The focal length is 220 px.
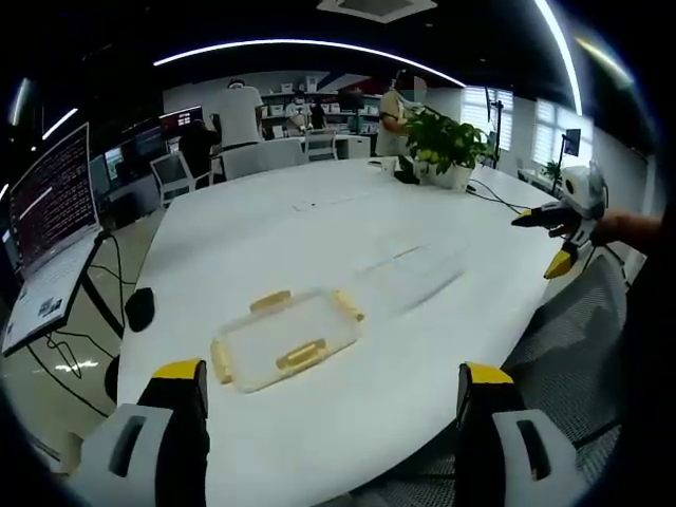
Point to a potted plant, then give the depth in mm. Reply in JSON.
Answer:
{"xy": [444, 143], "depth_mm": 690}

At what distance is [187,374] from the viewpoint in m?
0.07

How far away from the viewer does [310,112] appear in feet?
13.83

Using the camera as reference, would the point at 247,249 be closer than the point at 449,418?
No

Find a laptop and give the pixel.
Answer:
(48, 227)

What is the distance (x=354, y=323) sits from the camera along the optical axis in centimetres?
29.0

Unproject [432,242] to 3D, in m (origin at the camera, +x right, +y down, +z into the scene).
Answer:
(0.215, -0.042, 0.457)

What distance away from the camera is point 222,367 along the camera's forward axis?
223 millimetres

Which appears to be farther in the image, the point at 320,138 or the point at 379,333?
the point at 320,138

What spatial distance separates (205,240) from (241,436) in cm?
46.2

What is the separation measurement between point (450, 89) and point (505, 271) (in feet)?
22.41

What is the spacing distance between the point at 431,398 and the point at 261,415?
185 millimetres

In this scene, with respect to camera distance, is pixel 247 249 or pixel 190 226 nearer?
pixel 247 249

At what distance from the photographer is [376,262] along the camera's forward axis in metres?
0.40

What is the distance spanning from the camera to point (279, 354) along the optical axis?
0.825 ft

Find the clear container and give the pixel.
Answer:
[287,336]

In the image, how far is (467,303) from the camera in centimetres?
30.8

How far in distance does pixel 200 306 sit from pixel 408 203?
61.3 centimetres

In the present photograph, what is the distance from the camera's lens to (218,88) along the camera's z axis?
3213 millimetres

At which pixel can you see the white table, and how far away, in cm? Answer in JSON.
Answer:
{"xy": [349, 227], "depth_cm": 51.1}

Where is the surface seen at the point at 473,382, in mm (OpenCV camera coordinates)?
(62, 54, 74)
